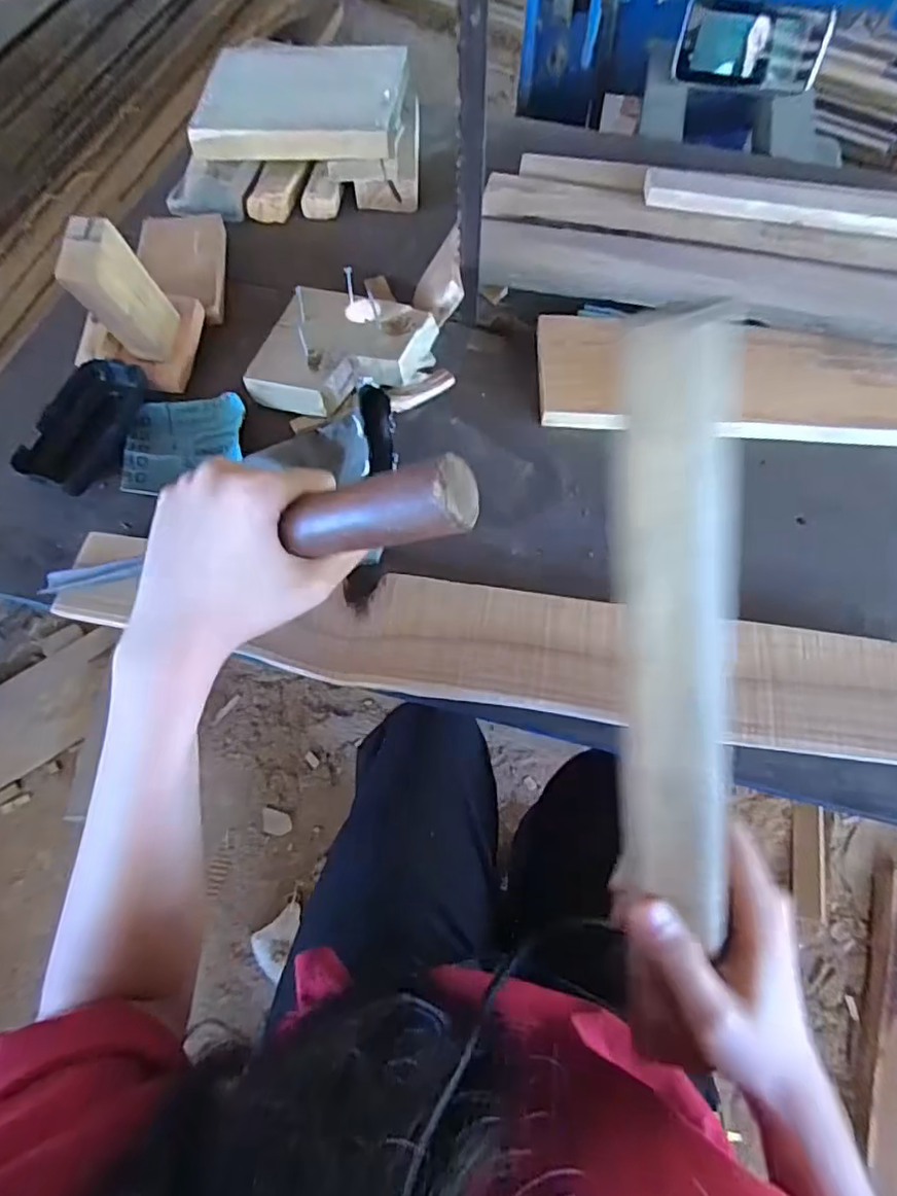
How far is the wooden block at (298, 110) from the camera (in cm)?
54.5
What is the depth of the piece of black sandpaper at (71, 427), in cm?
43.8
